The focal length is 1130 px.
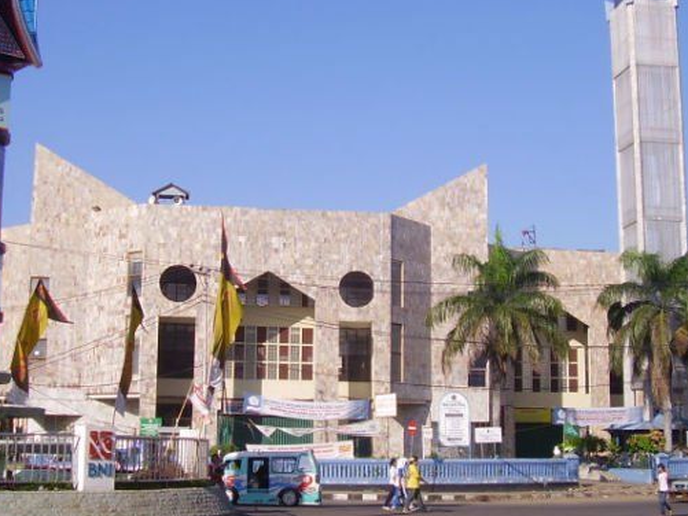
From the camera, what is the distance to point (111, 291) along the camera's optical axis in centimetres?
4799

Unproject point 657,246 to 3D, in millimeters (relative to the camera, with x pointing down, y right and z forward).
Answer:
(-586, 15493, 56451)

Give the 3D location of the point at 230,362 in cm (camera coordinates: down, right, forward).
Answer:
(456, -495, 4940)

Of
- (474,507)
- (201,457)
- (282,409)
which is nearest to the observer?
(201,457)

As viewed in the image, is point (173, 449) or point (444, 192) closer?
point (173, 449)

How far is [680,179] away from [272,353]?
2255cm

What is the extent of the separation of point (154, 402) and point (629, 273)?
24.0 m

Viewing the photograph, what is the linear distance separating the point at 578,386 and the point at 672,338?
8.85 meters

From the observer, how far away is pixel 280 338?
167ft

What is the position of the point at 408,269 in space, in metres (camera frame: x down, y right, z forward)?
(0.51, 2.84, 50.16)

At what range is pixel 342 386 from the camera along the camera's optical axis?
50162 millimetres

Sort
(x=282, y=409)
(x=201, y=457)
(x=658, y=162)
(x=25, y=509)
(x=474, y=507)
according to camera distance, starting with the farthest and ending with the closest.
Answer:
(x=658, y=162)
(x=282, y=409)
(x=474, y=507)
(x=201, y=457)
(x=25, y=509)

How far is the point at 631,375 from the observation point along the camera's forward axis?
53.7 metres

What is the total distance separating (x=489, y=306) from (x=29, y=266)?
21.1m

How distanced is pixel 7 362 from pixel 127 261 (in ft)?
28.5

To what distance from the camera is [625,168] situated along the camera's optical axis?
58.2 meters

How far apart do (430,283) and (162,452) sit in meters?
29.0

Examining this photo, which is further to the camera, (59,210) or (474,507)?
(59,210)

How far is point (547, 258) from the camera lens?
51.5 meters

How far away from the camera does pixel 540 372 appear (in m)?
56.3

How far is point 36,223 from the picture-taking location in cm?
5163

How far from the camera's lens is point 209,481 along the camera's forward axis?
2442 centimetres
